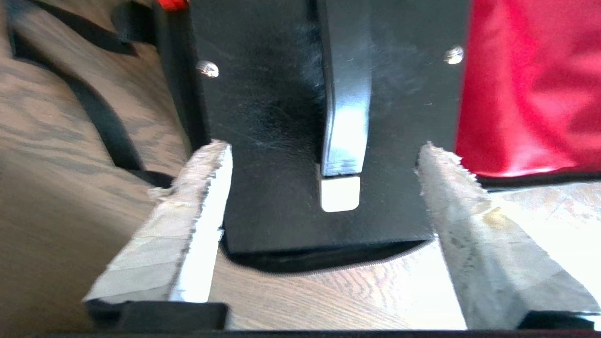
**Question:** What depth would a depth sensor at the camera report for the surface at (198, 29)?
**Answer:** around 16.9 cm

**Question:** Which is further off, the surface at (593, 139) or the surface at (276, 19)?
**Answer:** the surface at (593, 139)

**Question:** Guess how far the surface at (388, 160) is from the lens.
**Answer:** around 19.9 cm

**Question:** I want to know how far the surface at (5, 317) is from the camera.
**Answer:** around 39.9 cm

**Question:** Let me know the depth of the surface at (492, 58).
**Answer:** around 25.7 cm

**Question:** What distance separates the surface at (385, 301) from the camera?
**Answer:** around 43.3 cm

**Question:** How far does the surface at (492, 58) sit from the surface at (5, 317)?
**Answer:** around 62.6 cm

